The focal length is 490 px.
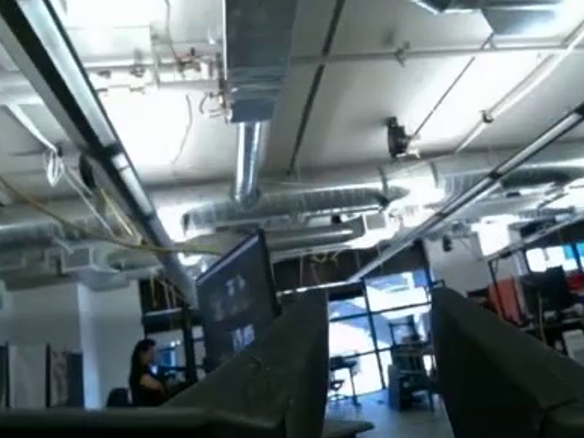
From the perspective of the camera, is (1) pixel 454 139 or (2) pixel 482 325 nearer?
(2) pixel 482 325

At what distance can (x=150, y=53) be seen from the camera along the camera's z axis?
2949 millimetres

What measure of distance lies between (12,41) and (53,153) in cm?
214.4

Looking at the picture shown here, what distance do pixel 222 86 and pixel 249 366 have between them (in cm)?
306.4

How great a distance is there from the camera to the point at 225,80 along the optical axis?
2716mm

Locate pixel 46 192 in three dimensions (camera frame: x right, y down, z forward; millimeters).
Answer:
(-2043, -220, 4304)

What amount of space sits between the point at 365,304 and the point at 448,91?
256.1 centimetres

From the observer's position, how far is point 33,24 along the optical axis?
5.108ft

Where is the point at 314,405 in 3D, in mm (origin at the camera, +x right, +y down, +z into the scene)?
(4, 31, 83)

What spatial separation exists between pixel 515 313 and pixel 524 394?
5.40 metres

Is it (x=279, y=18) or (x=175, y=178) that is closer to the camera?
(x=279, y=18)

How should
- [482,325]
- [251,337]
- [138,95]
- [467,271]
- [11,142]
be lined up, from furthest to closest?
[467,271], [11,142], [138,95], [251,337], [482,325]

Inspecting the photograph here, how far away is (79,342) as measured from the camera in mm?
5342

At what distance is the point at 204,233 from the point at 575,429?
4.89m

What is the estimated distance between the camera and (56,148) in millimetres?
3627

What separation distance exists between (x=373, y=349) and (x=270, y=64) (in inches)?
144.28

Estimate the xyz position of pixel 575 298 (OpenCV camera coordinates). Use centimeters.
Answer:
(281.9, 78.8, 460.3)

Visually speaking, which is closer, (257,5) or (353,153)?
(257,5)

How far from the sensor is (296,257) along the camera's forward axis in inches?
217.24

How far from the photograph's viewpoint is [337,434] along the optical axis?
1.25 m

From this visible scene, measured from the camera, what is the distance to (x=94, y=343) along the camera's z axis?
5.39m

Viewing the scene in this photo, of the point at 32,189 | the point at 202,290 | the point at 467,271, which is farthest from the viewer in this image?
the point at 467,271

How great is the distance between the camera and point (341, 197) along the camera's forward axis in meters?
4.82
